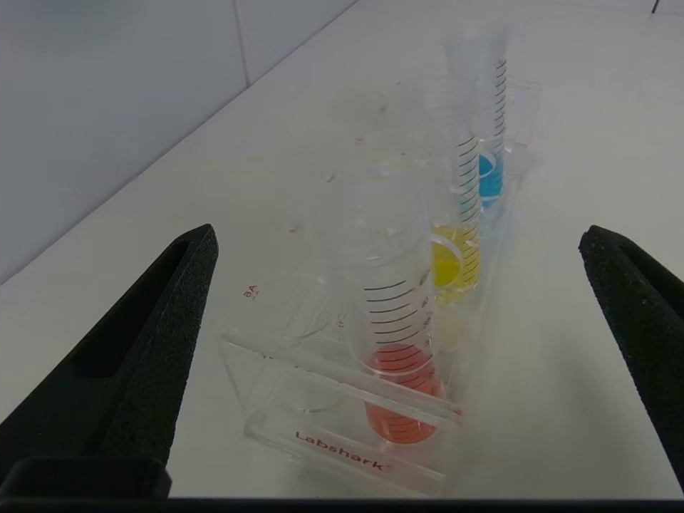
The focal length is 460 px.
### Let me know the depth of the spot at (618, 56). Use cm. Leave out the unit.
50.3

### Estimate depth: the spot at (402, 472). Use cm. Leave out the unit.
18.0

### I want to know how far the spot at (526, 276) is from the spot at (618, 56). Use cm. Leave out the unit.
39.0

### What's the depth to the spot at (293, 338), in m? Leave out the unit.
0.243

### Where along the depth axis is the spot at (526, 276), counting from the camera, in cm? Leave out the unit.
27.0

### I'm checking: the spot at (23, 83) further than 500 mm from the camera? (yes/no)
No

